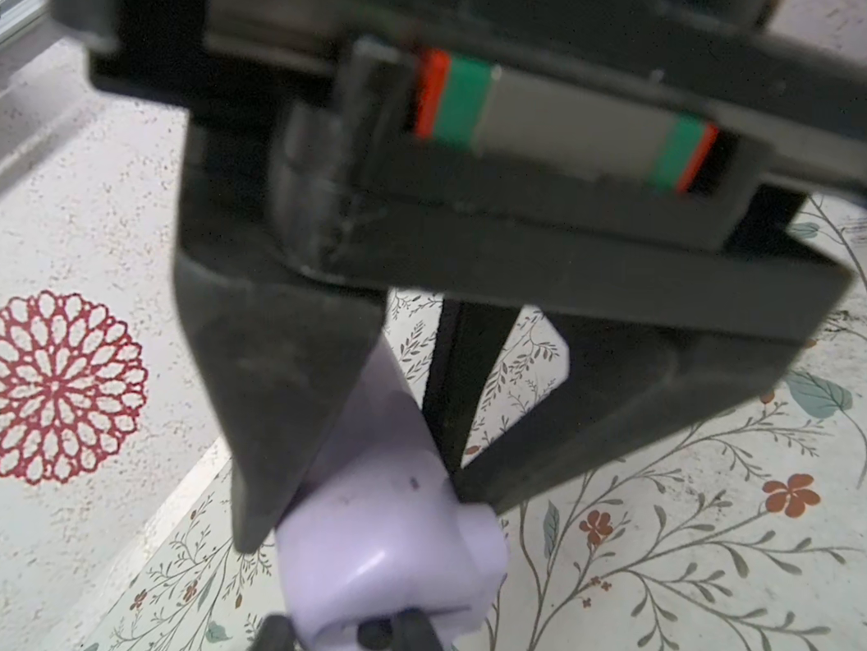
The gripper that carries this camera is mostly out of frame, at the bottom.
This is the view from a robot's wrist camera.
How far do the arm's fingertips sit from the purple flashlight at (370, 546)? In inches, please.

roughly 0.8 in

